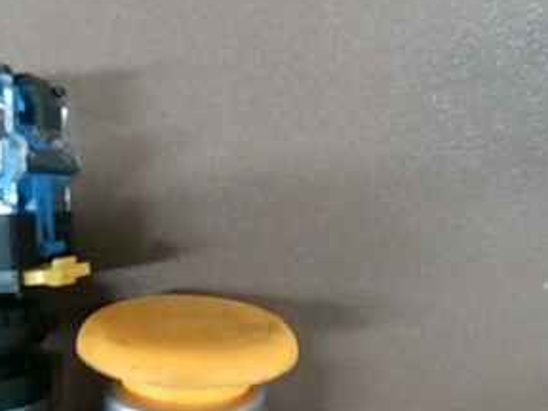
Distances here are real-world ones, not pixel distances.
- Can you estimate how far pixel (318, 14) is from pixel (261, 250)? Roughly is fine.
- 5 centimetres
- Pixel (318, 14) is how far from the camera? Roughly is fine.
- 14 centimetres
- Please determine how far apart pixel (122, 332) and pixel (215, 77) are. Roughly is fine.
- 5 centimetres
- Looking at this photo, what's the depth of pixel (486, 234)? Roughly is fine.
- 14 centimetres
- How far away from the viewer does pixel (122, 332) sit? Roughly is fine.
- 13 centimetres
- From this vantage point, how far off is pixel (215, 77)? Roughly is fine.
- 15 centimetres
- Tell me the distance between pixel (486, 234) and pixel (35, 314). Roughly is fine.
- 9 centimetres
- How far is pixel (35, 314) from where the picture was taken? Roughly is fine.
- 13 centimetres
